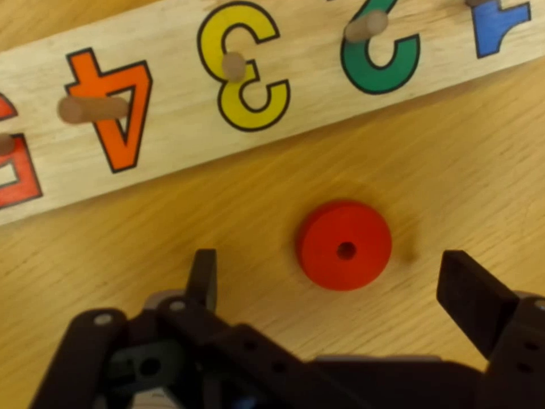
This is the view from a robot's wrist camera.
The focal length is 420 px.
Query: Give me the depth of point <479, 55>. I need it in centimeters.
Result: Depth: 15 cm.
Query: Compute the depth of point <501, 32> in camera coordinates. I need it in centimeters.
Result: Estimated at 14 cm.
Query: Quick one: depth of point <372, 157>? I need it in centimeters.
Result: About 16 cm from the camera.
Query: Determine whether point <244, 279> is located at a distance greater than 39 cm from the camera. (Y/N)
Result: N.
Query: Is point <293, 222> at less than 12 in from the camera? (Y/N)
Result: Y.
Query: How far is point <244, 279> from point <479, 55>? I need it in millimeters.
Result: Just about 119 mm.
